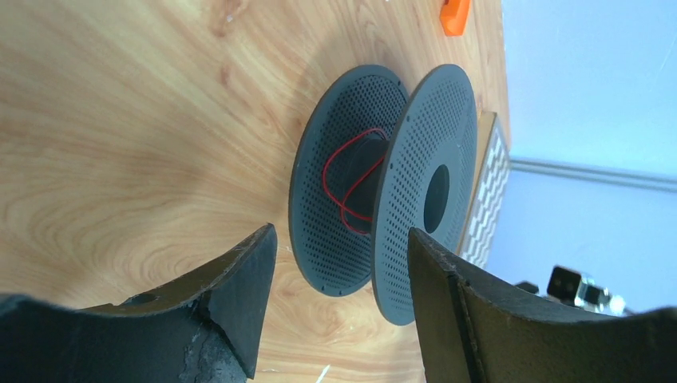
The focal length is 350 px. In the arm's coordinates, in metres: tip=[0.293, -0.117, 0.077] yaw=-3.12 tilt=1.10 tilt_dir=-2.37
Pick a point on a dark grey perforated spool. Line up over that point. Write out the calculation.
Dark grey perforated spool: at (362, 103)
Spot straight below the gripper: (233, 207)
Gap right in the image ~ 0.120 m
Gap up in the image ~ 0.058 m
Image right, in the arm's axes = (cos(yaw), sin(yaw)) = (cos(-3.12), sin(-3.12)) = (-1.000, -0.022)
Image up, in the arm's axes = (-sin(yaw), cos(yaw)) = (0.022, -1.000)
Move = gap right * image right + gap up * image up = 0.120 * (-1.000, -0.022) + 0.058 * (0.022, -1.000) = (-0.119, -0.061) m
Goal = tip + move = (0.293, -0.117) + (-0.119, -0.061) = (0.174, -0.178) m
Distance to move = sqrt((-0.119)**2 + (-0.061)**2) = 0.134 m
Lined up before the move (within 0.02 m)? 0.134 >= 0.02, so no
